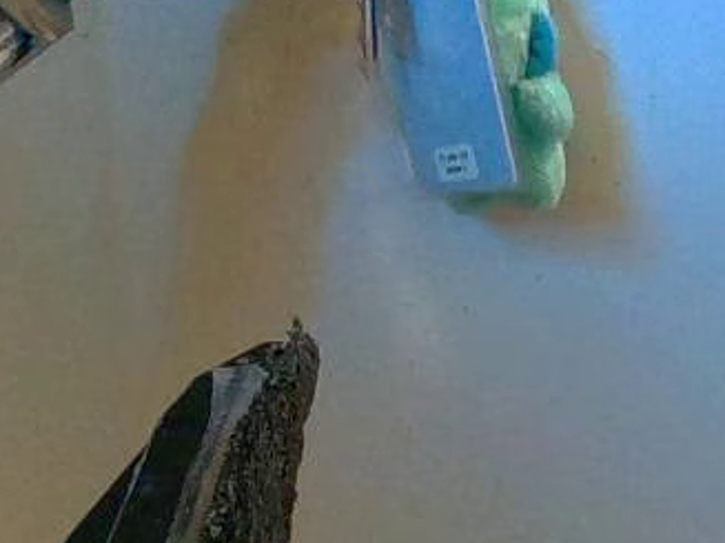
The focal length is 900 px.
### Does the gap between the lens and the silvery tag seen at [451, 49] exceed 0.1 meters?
Yes

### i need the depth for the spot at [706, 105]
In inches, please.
That's 10.9 inches.

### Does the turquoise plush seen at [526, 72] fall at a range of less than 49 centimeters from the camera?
Yes

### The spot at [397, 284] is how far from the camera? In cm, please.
The depth is 38.1 centimeters.

